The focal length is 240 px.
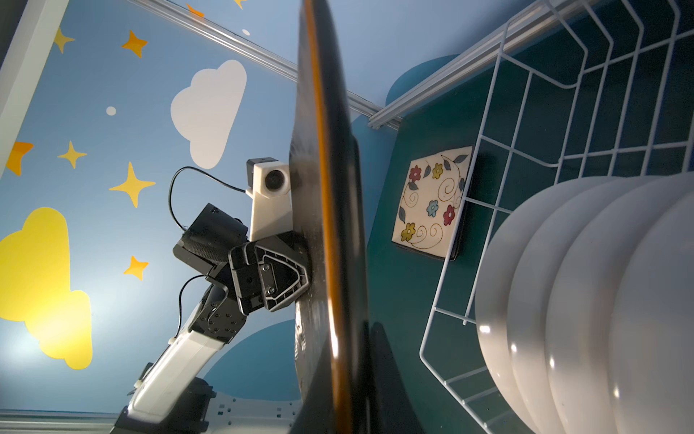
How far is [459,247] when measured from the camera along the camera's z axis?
0.43 meters

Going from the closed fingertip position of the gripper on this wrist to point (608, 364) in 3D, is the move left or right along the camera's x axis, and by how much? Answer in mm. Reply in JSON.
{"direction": "right", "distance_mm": 128}

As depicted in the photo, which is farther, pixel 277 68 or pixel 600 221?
pixel 277 68

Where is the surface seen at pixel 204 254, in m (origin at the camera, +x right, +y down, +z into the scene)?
(-0.181, 0.066, 0.304)

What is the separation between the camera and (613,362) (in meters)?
0.12

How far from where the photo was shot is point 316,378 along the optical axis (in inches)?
2.57

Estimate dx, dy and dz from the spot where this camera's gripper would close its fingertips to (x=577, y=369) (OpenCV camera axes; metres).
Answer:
(0.122, 0.036, 0.035)

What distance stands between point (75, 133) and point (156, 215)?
10.36 inches

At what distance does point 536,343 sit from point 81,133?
0.96 metres

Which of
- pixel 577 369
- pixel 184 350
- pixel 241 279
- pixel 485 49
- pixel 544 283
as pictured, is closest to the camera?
pixel 577 369

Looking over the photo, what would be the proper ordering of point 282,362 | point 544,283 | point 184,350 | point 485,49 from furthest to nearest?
1. point 282,362
2. point 485,49
3. point 184,350
4. point 544,283

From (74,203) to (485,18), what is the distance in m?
1.01

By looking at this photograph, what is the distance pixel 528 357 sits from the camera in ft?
0.50

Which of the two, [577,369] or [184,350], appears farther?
[184,350]

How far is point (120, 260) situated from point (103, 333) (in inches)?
7.37

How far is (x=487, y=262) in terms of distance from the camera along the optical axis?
0.18m

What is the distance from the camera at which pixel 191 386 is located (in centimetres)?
41.5

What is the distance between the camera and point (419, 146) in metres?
0.68

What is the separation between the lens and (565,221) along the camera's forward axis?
0.16 meters

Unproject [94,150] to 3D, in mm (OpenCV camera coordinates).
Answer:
(-667, -113, 632)

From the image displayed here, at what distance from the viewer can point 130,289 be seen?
26.24 inches

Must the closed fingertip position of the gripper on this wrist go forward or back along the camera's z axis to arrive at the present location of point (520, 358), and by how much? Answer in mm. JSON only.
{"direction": "forward", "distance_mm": 61}

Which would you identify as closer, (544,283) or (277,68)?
(544,283)

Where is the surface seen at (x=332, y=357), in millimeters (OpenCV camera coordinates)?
(-4, 38, 61)

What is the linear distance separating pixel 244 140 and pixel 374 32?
0.47m

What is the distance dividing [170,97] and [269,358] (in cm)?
79.6

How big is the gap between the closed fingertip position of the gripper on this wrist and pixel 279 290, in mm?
163
